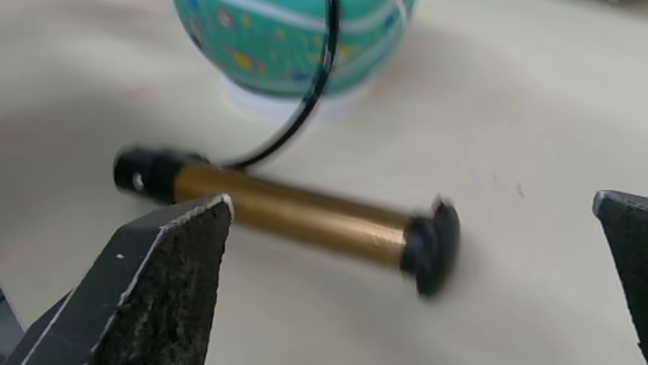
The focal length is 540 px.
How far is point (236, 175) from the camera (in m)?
0.29
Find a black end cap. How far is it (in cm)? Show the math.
Pixel: (431, 235)
Edge pixels: (423, 297), (438, 200)
Size in pixels = √((438 − 423)² + (297 − 200)²) = 98 px
Physical size ≈ 4.8 cm
Distance from the camera = focal length × physical size ÷ size in pixels = 540 × 4.8 ÷ 98 = 26.4 cm
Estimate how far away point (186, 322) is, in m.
0.08
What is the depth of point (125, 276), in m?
0.07
